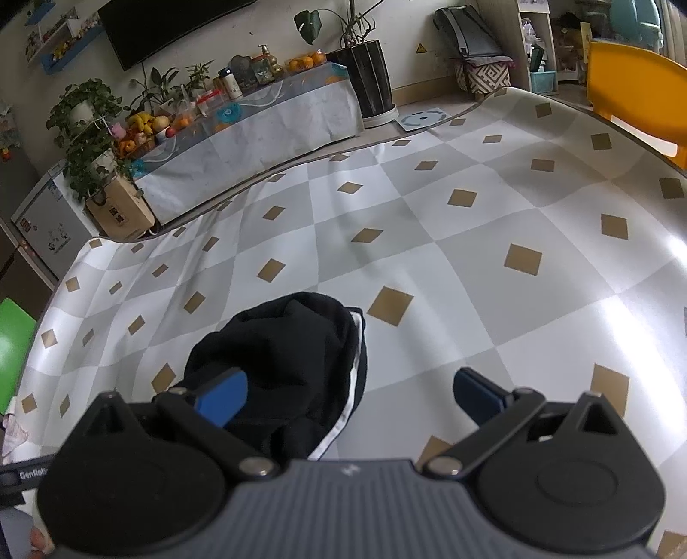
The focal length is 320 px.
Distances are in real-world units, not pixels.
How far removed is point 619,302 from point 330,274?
388mm

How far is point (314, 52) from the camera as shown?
1258 millimetres

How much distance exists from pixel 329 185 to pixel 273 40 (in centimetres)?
137.0

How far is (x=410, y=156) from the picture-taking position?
69.8cm

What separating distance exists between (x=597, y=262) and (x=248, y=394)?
16.15 inches

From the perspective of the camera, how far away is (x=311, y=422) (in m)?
0.27

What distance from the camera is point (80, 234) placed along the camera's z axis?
1.29 metres

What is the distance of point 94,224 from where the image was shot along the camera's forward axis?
1335 mm

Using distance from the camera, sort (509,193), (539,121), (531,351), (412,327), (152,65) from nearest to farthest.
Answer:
(531,351)
(412,327)
(509,193)
(539,121)
(152,65)

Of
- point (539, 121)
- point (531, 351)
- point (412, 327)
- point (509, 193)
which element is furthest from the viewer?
point (539, 121)

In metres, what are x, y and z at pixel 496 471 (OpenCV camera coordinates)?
(0.028, 0.034, 0.051)

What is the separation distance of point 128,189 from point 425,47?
187.2 centimetres

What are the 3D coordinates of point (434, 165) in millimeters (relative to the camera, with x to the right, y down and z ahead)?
(179, -276, 620)

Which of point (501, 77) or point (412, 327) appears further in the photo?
point (501, 77)

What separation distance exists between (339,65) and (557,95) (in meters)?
1.31

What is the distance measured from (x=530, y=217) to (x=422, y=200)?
0.20m

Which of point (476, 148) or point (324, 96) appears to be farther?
point (324, 96)

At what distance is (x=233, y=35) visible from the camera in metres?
1.23

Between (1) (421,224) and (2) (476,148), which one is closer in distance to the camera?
(1) (421,224)

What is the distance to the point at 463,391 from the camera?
12.0cm

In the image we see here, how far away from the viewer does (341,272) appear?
45.4 cm

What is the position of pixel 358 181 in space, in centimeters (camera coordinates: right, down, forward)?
(1.8, -25.1, 66.6)

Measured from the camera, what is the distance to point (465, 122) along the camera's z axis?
2.371 feet
